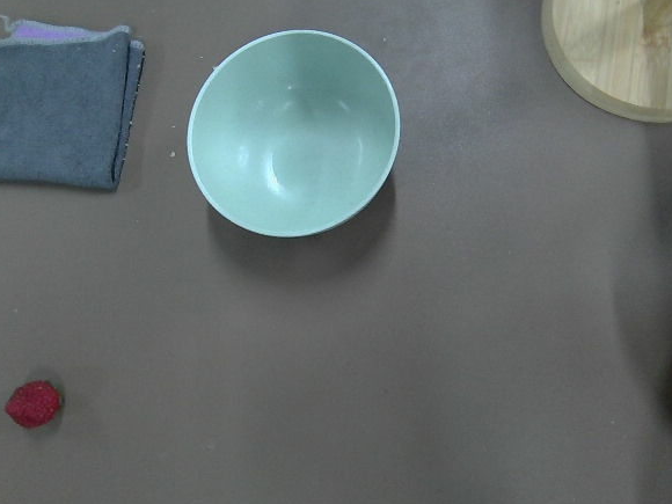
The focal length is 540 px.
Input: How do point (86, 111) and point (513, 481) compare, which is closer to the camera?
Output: Point (513, 481) is closer.
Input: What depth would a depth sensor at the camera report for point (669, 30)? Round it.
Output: 35 centimeters from the camera.
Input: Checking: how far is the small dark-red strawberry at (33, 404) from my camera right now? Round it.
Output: Looks like 36 centimeters.
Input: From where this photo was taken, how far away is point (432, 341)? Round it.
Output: It's 35 centimeters away.
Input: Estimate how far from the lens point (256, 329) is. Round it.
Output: 37 centimeters from the camera.
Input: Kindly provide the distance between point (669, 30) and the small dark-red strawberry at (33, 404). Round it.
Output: Straight line: 49 centimeters.
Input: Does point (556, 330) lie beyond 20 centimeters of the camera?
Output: Yes
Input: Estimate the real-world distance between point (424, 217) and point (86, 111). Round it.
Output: Roughly 27 centimeters.
